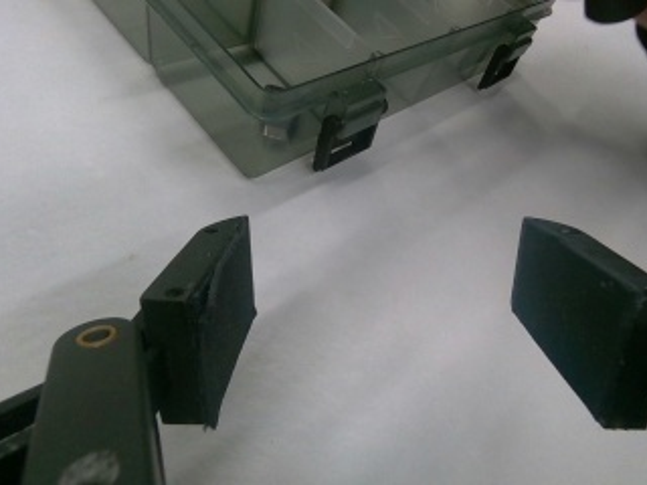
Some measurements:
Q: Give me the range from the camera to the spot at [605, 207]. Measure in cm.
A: 20.6 cm
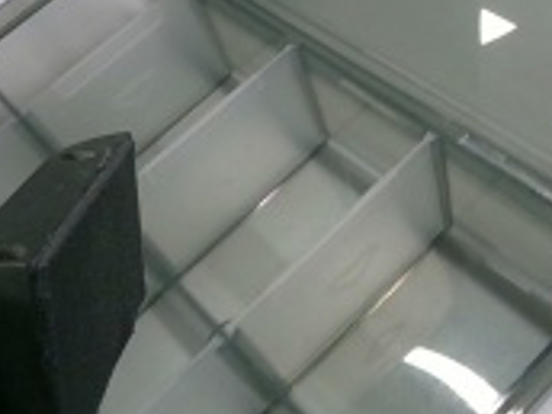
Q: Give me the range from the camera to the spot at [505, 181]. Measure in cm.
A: 15.0 cm
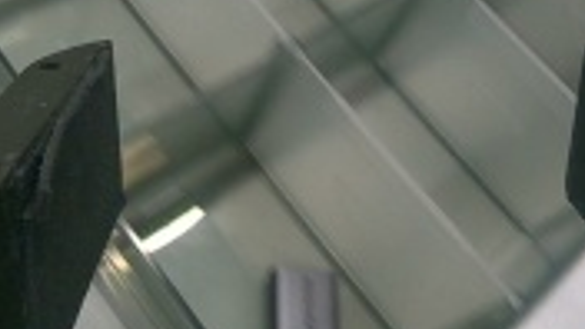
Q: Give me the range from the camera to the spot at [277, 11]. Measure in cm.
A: 19.6 cm
